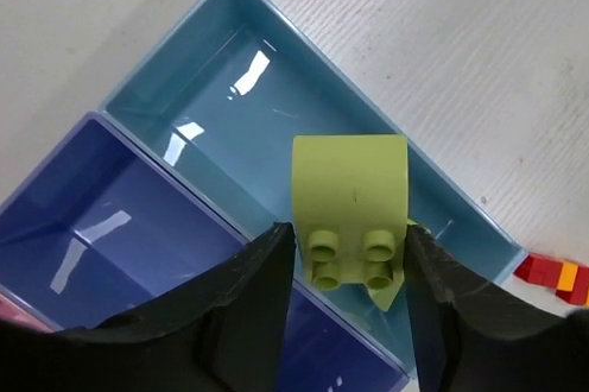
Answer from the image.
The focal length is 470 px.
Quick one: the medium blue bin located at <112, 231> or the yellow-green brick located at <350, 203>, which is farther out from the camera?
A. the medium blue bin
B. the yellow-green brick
A
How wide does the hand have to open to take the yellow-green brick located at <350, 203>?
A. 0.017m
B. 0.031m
B
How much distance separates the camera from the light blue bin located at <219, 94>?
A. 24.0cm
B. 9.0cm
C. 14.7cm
A
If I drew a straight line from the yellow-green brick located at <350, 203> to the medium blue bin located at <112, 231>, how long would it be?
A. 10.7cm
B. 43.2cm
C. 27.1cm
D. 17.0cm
D
